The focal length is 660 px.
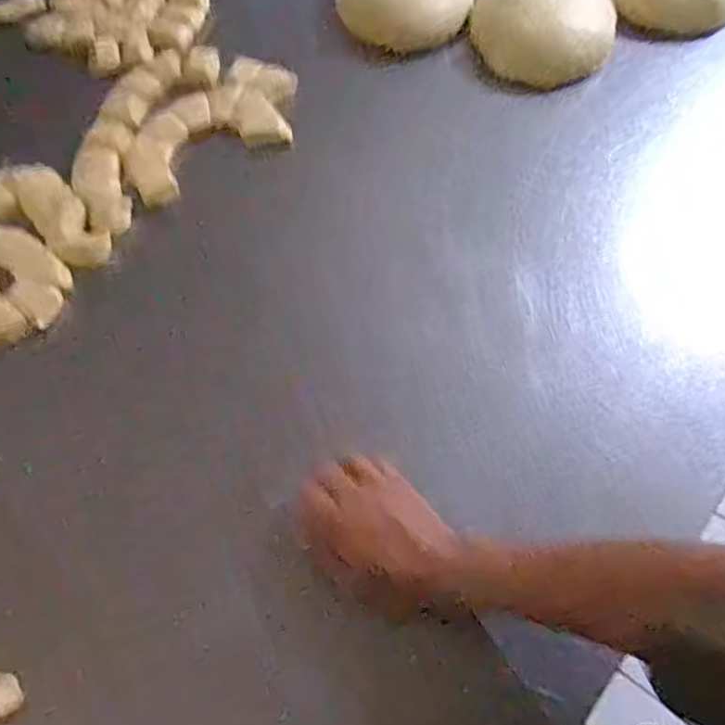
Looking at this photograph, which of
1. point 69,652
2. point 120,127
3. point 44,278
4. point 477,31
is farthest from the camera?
point 477,31

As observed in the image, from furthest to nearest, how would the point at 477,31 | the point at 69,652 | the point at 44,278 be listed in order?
the point at 477,31
the point at 44,278
the point at 69,652

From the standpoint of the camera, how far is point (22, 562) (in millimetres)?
578

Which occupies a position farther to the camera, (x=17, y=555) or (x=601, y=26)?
(x=601, y=26)

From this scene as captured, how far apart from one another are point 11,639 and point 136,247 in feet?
1.29

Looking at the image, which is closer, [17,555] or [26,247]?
[17,555]

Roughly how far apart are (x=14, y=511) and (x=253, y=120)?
489 mm

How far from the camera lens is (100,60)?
84.0 cm

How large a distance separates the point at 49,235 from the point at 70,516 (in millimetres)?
293

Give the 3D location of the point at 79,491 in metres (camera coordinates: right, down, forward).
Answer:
(-0.266, 0.122, 0.627)

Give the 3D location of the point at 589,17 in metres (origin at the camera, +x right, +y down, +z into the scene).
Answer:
(0.294, -0.446, 0.863)

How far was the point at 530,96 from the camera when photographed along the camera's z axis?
33.70 inches

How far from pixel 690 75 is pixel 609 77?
0.564 feet

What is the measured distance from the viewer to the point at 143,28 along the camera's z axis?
2.865ft

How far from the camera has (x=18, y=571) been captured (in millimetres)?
573

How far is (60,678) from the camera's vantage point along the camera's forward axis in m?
0.55

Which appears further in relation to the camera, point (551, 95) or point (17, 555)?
point (551, 95)

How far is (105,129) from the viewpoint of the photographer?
2.521ft

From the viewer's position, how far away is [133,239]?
0.72 metres

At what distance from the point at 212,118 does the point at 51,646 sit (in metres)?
0.58

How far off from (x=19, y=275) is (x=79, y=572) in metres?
0.30

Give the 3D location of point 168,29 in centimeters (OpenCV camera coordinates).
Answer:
(-25.0, -42.8, 87.1)

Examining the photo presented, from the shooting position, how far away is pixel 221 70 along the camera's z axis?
82.2 cm
